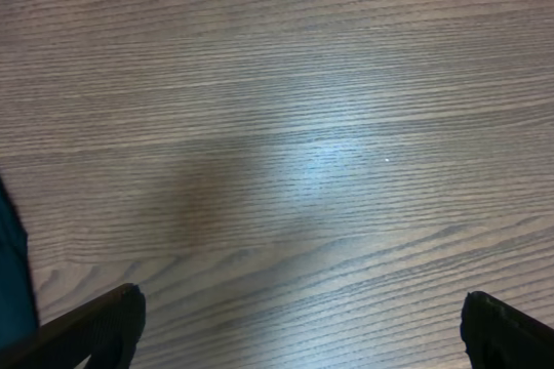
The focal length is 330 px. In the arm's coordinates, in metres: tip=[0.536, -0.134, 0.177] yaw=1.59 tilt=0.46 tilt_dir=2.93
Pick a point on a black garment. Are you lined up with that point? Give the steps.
Black garment: pixel (7, 322)
Spot straight below the gripper: (279, 224)
Offset right in the picture ≈ -0.204 m
Offset up in the picture ≈ -0.074 m
Picture right, in the arm's axes = (cos(yaw), sin(yaw)) = (cos(1.59), sin(1.59)) = (-0.019, 1.000)
Picture up, in the arm's axes = (-sin(yaw), cos(yaw)) = (-1.000, -0.019)
Move = offset right × picture right + offset up × picture up = -0.204 × (-0.019, 1.000) + (-0.074) × (-1.000, -0.019) = (0.078, -0.203) m
Target = tip + move = (0.536, -0.134) + (0.078, -0.203) = (0.614, -0.337) m
Length of the move = √(0.078² + (-0.203)²) = 0.217 m
Lined up (within 0.02 m)? 0.217 ≥ 0.02, so no
